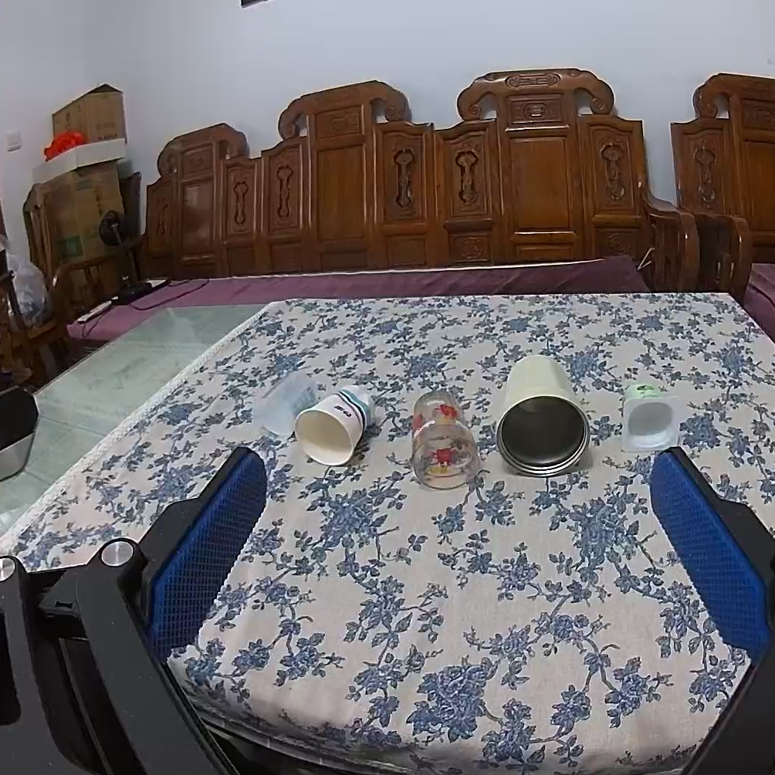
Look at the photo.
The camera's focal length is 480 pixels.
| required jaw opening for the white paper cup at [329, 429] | 6.3 cm. |
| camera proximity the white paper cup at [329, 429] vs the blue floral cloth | The blue floral cloth. |
